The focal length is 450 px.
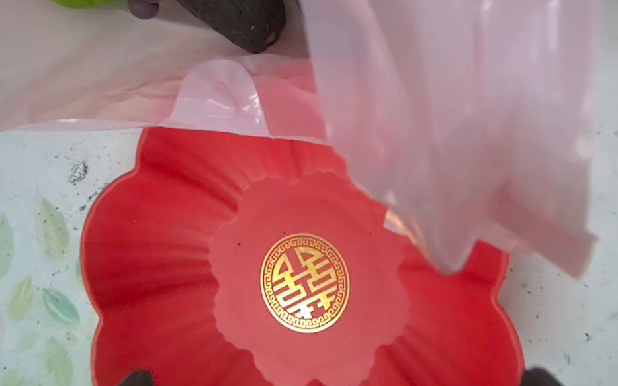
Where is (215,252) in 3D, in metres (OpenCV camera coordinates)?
(-0.062, 0.036, 0.318)

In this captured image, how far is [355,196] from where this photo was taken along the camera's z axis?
0.942 feet

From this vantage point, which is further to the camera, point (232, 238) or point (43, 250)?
point (43, 250)

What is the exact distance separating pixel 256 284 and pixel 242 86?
169 millimetres

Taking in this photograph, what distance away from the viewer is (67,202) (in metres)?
0.348

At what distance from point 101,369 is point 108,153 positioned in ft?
0.437

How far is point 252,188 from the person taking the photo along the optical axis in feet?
1.005

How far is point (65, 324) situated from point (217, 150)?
181 mm

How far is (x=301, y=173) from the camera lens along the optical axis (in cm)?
29.5

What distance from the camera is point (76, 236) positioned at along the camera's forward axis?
34.9 cm

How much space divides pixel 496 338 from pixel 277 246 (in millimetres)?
141

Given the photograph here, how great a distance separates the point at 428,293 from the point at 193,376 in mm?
161

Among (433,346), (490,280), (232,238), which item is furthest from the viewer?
(232,238)

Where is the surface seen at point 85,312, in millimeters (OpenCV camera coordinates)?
(-161, 79, 354)

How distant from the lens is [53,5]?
33.3 centimetres

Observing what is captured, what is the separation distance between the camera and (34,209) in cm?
35.7

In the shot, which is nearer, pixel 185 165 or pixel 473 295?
pixel 473 295

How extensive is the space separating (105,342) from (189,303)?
0.051 meters

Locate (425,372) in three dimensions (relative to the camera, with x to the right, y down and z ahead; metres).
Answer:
(0.069, 0.097, 0.275)

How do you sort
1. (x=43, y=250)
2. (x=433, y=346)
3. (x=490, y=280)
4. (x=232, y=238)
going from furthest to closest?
1. (x=43, y=250)
2. (x=232, y=238)
3. (x=433, y=346)
4. (x=490, y=280)

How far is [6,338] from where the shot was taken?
0.376m

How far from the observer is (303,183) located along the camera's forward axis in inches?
11.65

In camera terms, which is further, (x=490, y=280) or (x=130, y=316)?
(x=130, y=316)
